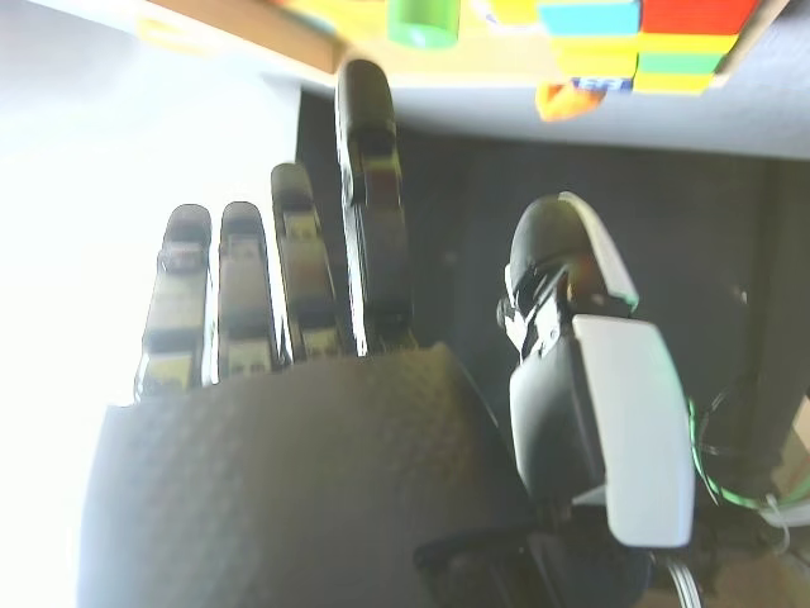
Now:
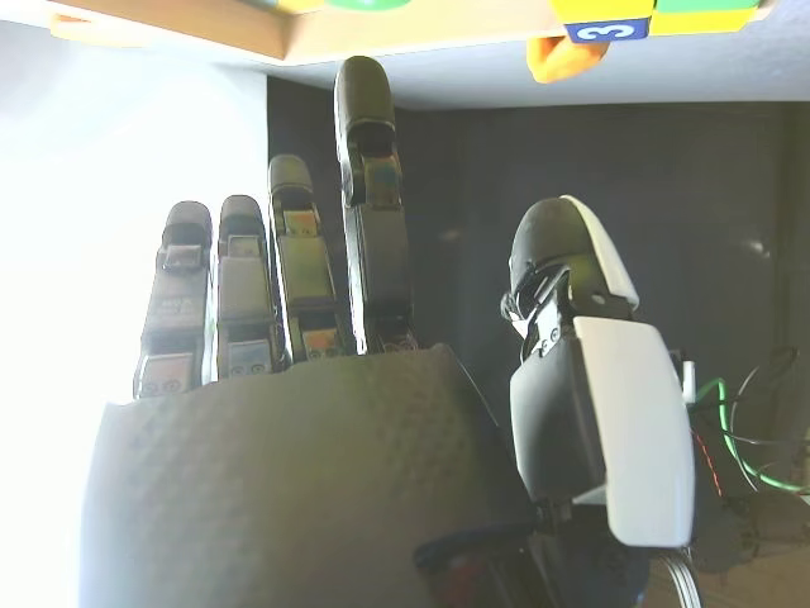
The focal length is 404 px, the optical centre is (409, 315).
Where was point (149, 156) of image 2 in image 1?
[192, 150]
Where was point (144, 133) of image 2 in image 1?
[190, 130]
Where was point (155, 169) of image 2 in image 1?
[194, 162]
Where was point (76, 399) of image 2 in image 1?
[96, 365]
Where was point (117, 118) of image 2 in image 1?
[168, 114]
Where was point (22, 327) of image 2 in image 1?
[58, 291]
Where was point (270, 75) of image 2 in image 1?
[305, 91]
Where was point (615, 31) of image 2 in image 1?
[607, 84]
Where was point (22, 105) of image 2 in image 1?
[89, 94]
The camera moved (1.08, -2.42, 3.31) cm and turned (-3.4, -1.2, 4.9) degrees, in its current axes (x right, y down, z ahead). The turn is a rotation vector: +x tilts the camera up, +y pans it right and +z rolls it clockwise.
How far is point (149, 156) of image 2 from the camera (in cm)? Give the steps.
Same point in image 1: (192, 150)
Lens distortion: too large to triangulate
Depth ≈ 34.3 cm
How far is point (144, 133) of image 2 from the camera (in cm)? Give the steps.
Same point in image 1: (190, 130)
Lens distortion: too large to triangulate
Depth ≈ 33.6 cm
